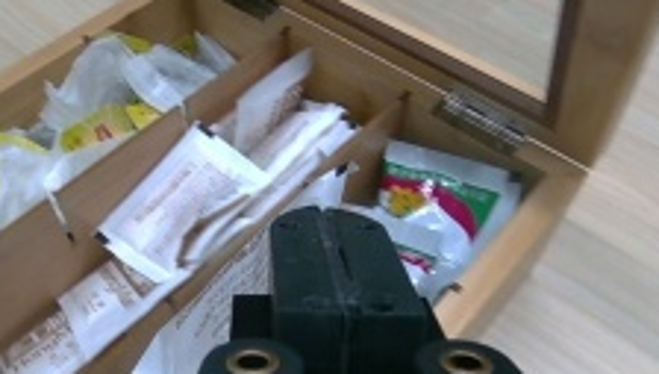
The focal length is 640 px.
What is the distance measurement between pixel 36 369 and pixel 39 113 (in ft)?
0.397

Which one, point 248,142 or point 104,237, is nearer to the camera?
point 104,237

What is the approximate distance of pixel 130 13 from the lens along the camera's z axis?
0.318m

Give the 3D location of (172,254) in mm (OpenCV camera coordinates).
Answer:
(-63, 27, 250)

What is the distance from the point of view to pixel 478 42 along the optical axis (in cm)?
25.2

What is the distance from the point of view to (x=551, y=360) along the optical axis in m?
0.292

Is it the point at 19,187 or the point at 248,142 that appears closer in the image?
the point at 19,187

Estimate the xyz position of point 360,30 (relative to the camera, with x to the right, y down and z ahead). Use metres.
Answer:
(0.013, -0.069, 0.291)

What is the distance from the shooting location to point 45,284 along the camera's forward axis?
26.3 cm

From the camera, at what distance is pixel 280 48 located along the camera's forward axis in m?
0.313

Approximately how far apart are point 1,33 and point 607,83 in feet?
1.247

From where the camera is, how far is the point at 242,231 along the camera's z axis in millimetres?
254

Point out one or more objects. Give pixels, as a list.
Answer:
- white sachet (180,357)

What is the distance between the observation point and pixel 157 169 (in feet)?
0.923

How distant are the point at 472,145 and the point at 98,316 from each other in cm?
17.5

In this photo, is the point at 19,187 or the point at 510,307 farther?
the point at 510,307

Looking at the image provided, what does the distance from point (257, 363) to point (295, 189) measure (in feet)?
0.633

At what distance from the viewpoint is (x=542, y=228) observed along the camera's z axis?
0.245m
